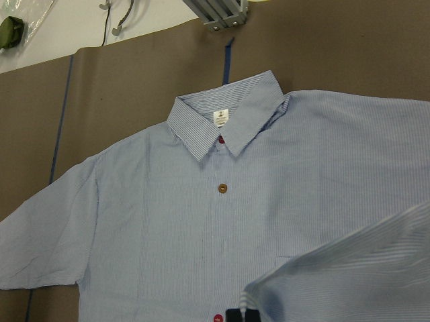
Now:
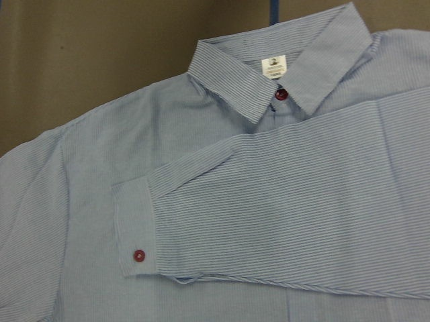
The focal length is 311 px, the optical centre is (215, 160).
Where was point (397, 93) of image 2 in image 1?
[300, 141]
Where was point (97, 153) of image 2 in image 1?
[114, 174]
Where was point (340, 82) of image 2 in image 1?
[259, 132]
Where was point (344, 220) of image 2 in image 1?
[251, 234]
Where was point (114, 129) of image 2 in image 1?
[124, 159]
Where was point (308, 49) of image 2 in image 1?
[241, 105]
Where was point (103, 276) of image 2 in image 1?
[112, 257]
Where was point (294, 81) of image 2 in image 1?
[230, 130]
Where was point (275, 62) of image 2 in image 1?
[221, 114]
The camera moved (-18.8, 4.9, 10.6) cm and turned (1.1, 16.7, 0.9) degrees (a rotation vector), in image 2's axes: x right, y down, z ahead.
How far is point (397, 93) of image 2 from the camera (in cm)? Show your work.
Match in image 1: (300, 141)
Lens distortion: small
Without the rotation = (300, 141) rotated by (-1.1, -16.7, -0.9) degrees = (207, 147)
Shift in x = 207 - 397 = -190 px
Pixels from centre = 207 - 215 = -8 px
Depth = (focal length × move right - pixels from centre × move ahead) / shift = (311 × (-18.8) - (-8) × 10.6) / (-190) = (-5846.8 - (-84.8)) / (-190) = -5762 / (-190) = 30.3 cm
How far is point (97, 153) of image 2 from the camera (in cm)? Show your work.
Match in image 1: (114, 174)
Lens distortion: small
Without the rotation = (114, 174) rotated by (-1.1, -16.7, -0.9) degrees = (0, 185)
Shift in x = 0 - 97 = -97 px
Pixels from centre = 0 - 215 = -215 px
Depth = (focal length × move right - pixels from centre × move ahead) / shift = (311 × (-18.8) - (-215) × 10.6) / (-97) = (-5846.8 - (-2279)) / (-97) = -3567.8 / (-97) = 36.8 cm
